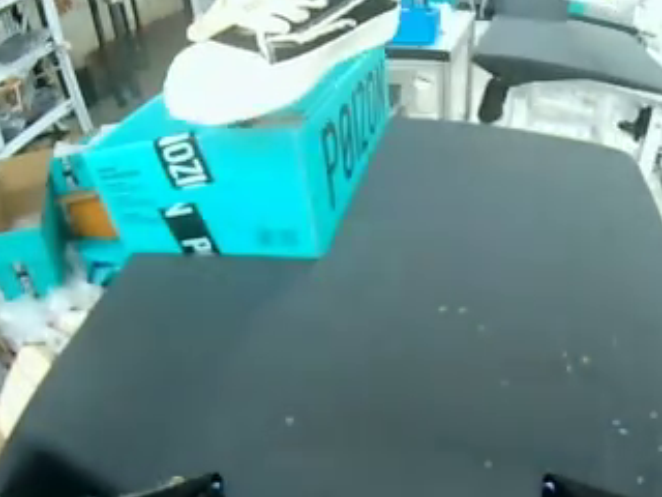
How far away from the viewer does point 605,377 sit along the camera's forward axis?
0.313 metres

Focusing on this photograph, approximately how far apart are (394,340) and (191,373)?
0.634 ft

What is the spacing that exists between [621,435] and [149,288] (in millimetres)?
514

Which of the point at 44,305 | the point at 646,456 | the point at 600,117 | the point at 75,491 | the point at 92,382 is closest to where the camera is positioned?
the point at 646,456

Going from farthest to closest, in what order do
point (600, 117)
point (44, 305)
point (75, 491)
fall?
1. point (600, 117)
2. point (44, 305)
3. point (75, 491)

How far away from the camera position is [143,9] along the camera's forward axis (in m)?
2.860

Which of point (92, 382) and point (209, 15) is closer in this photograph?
point (209, 15)

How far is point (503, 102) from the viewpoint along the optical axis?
4.096 ft

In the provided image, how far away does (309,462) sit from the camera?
0.303 metres

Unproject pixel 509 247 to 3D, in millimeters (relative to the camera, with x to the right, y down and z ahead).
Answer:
(197, -6, 458)

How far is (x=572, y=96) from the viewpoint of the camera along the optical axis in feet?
9.181

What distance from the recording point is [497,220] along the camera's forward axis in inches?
19.66

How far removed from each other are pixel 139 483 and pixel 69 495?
0.272 ft

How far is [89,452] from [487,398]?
1.192ft

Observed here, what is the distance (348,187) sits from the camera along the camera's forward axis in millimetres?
553

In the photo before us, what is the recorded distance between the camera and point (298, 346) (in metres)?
0.393

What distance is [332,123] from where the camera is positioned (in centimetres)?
46.5

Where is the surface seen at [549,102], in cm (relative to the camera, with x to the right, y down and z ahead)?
(152.3, -112.8, 278.4)

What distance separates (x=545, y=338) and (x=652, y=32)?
4341 mm

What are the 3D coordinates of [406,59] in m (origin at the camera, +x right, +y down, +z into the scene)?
(0.223, -0.620, 1.308)

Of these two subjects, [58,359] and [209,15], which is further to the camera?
[58,359]

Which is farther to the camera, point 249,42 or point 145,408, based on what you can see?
point 145,408

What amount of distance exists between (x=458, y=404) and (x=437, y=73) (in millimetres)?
1225
